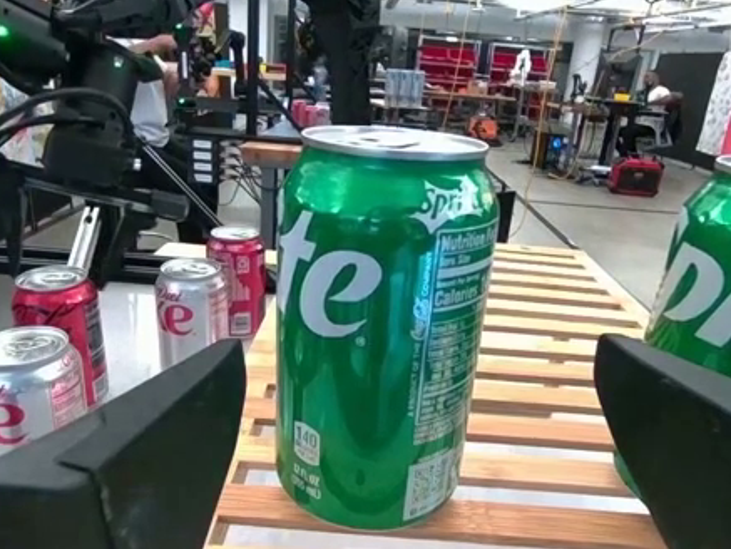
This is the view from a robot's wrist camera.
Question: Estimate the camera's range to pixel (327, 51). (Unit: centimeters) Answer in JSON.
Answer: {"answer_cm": 63.4}

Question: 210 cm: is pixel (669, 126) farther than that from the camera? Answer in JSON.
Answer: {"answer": true}

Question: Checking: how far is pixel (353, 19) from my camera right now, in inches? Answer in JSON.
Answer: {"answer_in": 23.6}

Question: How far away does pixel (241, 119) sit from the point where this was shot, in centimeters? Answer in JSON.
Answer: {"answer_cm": 233.2}

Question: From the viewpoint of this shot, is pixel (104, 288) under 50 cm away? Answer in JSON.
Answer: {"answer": false}

